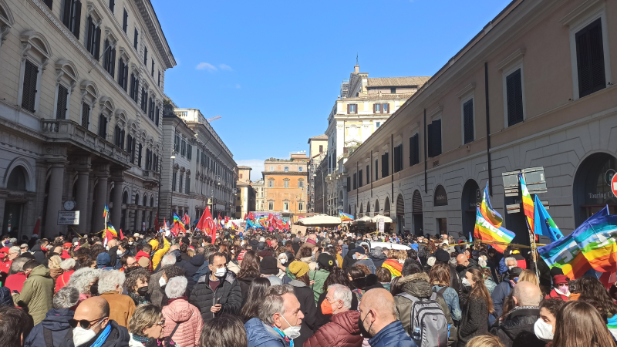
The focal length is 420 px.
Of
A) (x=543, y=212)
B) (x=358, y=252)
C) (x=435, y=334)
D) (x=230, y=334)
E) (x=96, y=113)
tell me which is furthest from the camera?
(x=96, y=113)

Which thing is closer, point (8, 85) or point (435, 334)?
point (435, 334)

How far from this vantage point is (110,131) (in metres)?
27.4

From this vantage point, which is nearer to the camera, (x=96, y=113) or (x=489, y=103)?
(x=489, y=103)

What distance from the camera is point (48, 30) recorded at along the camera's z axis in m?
18.7

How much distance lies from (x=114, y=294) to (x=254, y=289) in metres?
1.70

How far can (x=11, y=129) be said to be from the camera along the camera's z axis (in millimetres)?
15953

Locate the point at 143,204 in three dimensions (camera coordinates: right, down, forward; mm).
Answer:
(-14111, 2664, 35938)

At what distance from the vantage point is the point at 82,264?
8.07 meters

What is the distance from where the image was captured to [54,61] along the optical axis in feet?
63.7

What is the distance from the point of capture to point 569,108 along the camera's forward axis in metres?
12.2

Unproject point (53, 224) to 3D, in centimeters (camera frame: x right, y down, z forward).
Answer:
(-1127, 223, 1862)

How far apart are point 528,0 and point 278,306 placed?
1434 centimetres

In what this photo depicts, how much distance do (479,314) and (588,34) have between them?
10.2 m

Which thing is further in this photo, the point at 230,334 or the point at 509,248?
the point at 509,248

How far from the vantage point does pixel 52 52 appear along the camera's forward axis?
1906cm

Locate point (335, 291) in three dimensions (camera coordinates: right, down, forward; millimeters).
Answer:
(262, 1165, 4145)

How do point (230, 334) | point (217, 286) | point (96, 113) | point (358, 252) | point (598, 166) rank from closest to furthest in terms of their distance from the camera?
point (230, 334) < point (217, 286) < point (358, 252) < point (598, 166) < point (96, 113)

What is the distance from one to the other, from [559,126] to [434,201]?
10.7 meters

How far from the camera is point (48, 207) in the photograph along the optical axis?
18.7 metres

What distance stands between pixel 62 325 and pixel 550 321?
464 cm

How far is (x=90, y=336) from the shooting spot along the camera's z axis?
3.69m

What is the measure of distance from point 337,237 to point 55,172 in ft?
42.5
